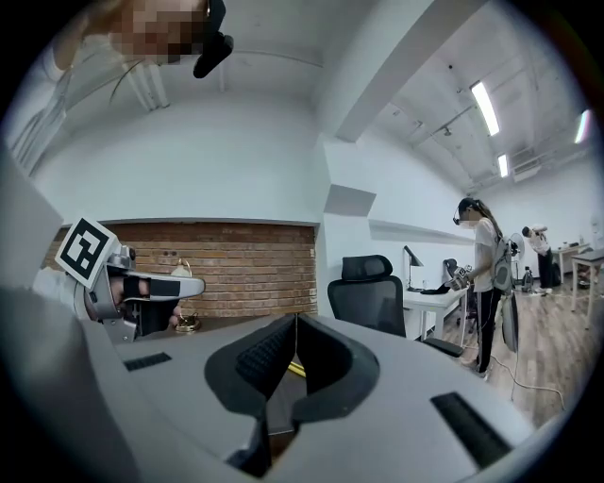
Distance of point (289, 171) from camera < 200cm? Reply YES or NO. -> YES
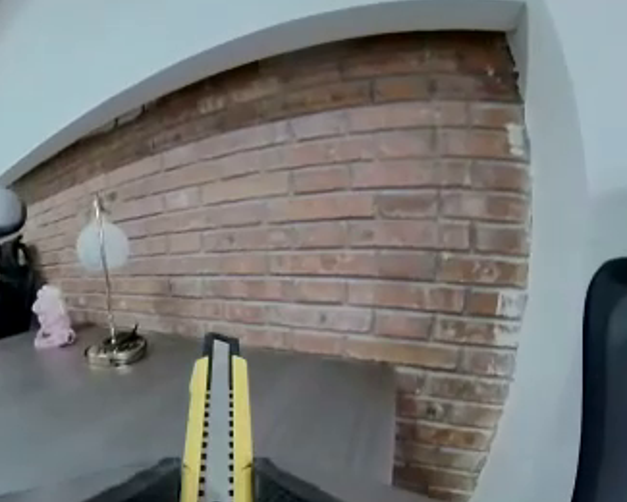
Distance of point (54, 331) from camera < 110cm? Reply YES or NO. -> YES
